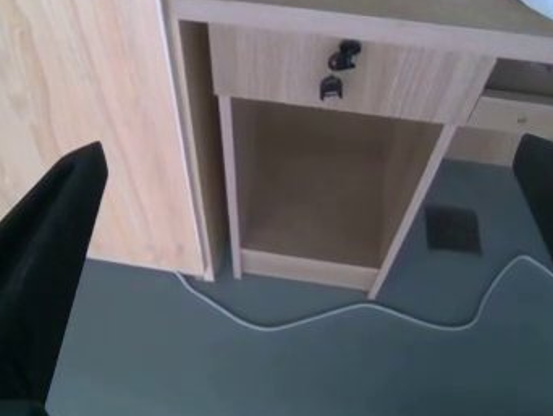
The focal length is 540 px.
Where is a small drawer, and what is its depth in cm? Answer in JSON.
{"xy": [417, 83], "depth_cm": 58.3}
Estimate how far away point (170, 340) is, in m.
1.073
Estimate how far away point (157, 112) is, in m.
0.670
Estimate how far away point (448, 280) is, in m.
1.149
